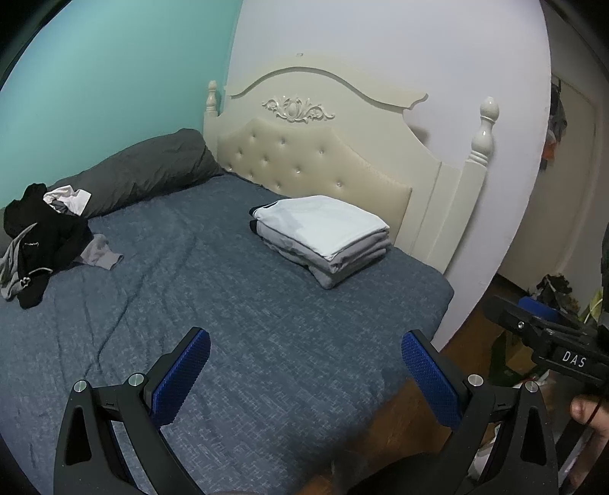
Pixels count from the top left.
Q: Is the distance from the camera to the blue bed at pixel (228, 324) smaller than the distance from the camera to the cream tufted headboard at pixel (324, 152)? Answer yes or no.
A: yes
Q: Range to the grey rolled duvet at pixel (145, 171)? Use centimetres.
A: About 83.8cm from the camera.
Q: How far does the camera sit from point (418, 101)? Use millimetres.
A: Depth: 524mm.
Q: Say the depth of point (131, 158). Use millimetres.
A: Its depth is about 808mm.
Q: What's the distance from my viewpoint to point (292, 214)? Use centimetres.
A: 67.0cm, roughly.
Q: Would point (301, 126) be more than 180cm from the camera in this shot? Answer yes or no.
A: no
